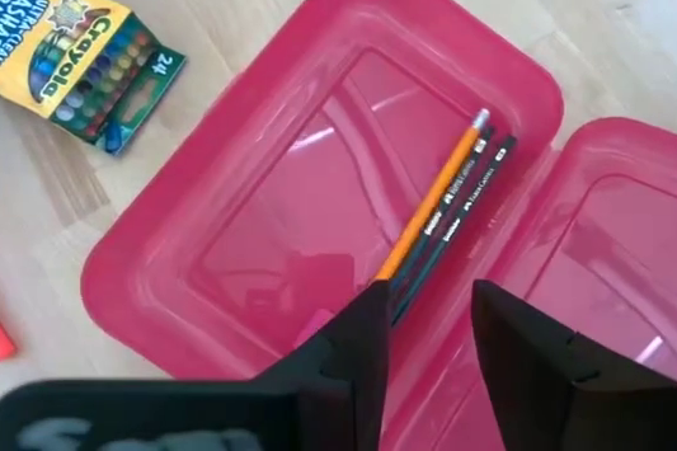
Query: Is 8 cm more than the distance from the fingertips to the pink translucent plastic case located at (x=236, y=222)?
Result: No.
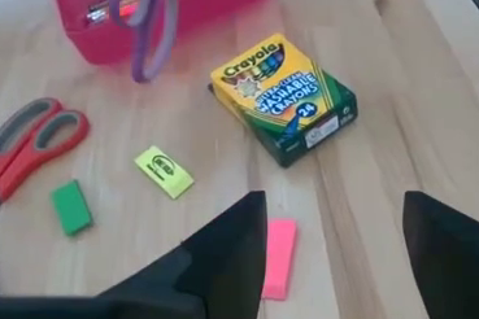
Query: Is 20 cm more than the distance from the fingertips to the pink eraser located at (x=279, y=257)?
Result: Yes.
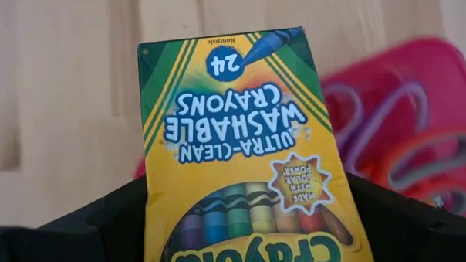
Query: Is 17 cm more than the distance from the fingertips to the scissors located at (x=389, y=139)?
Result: Yes.
